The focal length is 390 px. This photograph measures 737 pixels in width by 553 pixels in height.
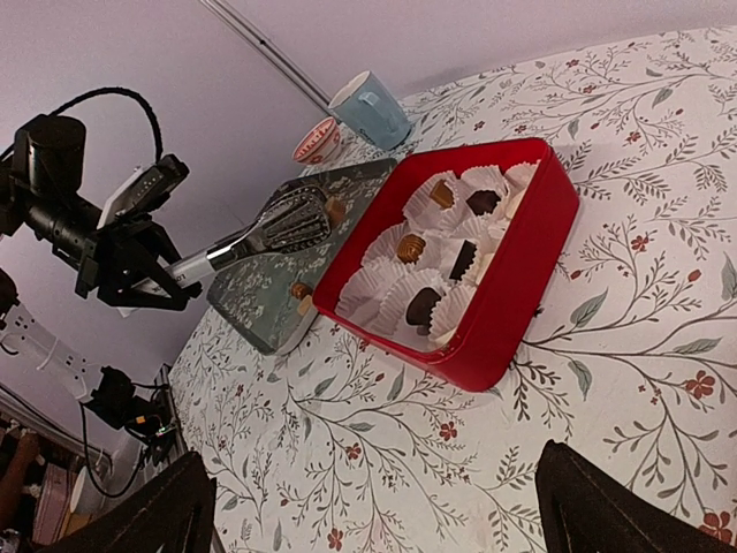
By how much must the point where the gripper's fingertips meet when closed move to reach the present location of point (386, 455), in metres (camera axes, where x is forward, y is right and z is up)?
(0.176, 0.010, -0.081)

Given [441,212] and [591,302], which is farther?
[441,212]

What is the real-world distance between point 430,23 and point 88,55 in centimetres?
70.0

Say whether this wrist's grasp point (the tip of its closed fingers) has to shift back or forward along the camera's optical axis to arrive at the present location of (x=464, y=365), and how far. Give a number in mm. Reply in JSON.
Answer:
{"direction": "forward", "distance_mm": 132}

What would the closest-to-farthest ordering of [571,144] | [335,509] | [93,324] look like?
1. [335,509]
2. [571,144]
3. [93,324]

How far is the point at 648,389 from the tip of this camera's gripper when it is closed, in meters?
0.168

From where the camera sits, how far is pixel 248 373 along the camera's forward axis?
0.491 m

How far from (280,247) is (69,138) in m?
0.218

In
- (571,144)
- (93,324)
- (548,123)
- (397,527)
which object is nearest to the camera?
(397,527)

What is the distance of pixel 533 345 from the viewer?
240 millimetres

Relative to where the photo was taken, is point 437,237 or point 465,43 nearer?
point 437,237

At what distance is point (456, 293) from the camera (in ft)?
0.934

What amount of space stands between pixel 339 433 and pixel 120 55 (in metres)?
0.853

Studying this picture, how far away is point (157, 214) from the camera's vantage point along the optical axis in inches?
29.28

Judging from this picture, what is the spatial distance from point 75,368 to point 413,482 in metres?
0.553

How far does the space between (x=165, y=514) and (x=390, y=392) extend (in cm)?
24.7

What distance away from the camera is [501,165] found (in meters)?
0.317

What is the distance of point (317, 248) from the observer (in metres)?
0.540

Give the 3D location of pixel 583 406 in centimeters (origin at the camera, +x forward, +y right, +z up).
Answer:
(19.3, 12.1, -7.5)

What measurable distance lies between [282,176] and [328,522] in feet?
2.548

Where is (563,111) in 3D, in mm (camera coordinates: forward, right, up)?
(347, 199, 168)

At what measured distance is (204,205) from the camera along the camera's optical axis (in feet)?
2.625

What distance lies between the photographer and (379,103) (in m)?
0.499

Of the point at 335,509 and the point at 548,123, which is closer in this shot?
the point at 335,509

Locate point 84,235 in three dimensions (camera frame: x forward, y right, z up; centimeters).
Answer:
(29.5, -26.4, 3.6)

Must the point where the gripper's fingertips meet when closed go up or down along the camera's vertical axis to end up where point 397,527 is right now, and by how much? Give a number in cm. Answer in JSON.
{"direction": "down", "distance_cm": 11.7}

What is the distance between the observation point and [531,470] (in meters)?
0.192
